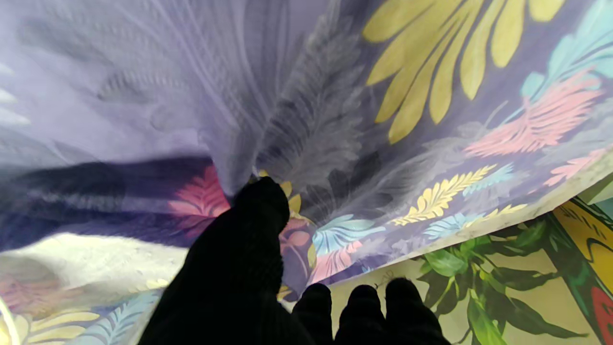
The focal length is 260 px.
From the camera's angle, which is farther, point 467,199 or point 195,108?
point 467,199

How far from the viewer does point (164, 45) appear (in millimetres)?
70

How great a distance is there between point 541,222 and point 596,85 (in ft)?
1.49

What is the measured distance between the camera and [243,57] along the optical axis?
78mm

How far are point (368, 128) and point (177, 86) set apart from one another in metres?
0.08

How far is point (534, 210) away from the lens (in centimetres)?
38.4

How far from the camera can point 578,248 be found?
450mm

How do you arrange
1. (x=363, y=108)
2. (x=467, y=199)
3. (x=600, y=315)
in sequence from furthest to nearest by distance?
(x=600, y=315) > (x=467, y=199) > (x=363, y=108)

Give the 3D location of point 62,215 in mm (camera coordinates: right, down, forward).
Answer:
(-96, 13, 104)

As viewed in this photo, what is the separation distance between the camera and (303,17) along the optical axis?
7.4 cm

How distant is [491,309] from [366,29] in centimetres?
53.8

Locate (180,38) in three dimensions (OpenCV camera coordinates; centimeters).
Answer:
(-3.2, -3.9, 6.9)

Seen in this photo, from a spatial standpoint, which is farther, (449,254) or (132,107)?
(449,254)

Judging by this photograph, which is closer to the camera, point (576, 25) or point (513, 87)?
point (576, 25)

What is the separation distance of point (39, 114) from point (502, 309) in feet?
1.97

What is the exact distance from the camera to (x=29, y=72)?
6.6 centimetres

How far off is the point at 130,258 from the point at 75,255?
0.03 meters

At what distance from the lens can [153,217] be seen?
125mm

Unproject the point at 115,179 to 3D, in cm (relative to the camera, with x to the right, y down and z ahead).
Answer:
(-7.2, -0.1, 10.1)

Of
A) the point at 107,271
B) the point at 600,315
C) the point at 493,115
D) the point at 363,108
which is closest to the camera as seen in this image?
the point at 363,108

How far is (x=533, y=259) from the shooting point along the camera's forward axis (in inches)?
17.93

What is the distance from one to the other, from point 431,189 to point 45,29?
219 mm

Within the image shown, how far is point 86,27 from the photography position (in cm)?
6.2
